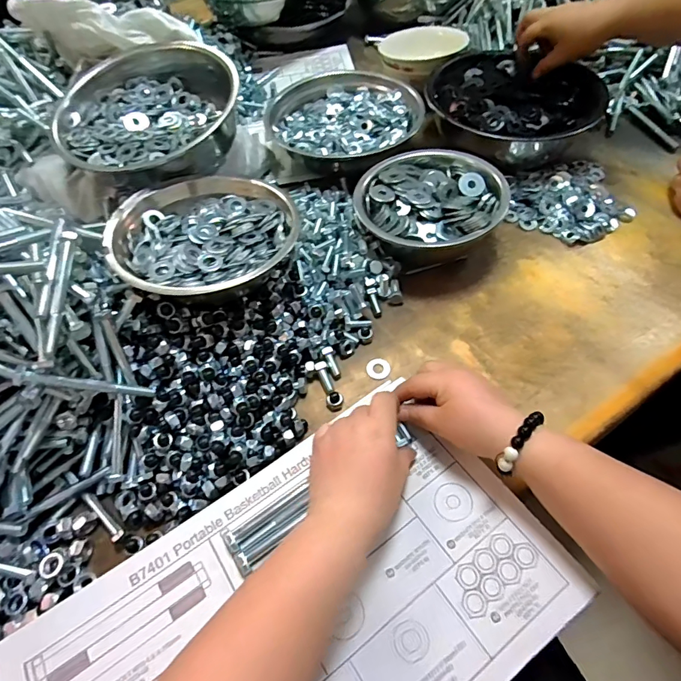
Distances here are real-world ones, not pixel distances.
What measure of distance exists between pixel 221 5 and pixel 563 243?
710mm

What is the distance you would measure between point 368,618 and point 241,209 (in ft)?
1.30

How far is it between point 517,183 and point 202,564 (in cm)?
58.1

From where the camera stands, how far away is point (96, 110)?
54.8 cm

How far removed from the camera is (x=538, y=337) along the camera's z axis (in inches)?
18.75

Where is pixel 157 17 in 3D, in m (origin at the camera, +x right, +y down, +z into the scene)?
(-0.230, -0.407, 0.553)

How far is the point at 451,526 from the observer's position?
0.35m

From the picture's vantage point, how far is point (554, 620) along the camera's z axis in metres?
0.31

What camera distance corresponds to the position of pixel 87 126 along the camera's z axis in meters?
0.53

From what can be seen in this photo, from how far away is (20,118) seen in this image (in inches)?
21.21

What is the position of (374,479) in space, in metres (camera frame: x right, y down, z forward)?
(0.024, 0.097, 0.306)

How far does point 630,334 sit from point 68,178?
0.67m

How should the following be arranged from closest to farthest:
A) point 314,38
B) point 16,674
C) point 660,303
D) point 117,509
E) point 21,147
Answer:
point 16,674 → point 117,509 → point 660,303 → point 21,147 → point 314,38

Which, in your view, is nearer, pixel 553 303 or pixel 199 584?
pixel 199 584

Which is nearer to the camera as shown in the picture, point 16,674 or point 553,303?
point 16,674

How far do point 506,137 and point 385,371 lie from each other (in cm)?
35.5

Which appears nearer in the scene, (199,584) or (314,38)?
(199,584)

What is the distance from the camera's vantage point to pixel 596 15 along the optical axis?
1.884 feet

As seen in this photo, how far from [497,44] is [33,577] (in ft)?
3.31

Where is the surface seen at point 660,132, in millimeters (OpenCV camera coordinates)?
(490, -319, 674)

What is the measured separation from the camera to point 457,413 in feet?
1.14

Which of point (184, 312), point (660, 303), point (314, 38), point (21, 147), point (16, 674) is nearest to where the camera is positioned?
point (16, 674)

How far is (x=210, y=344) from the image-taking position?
1.364 feet
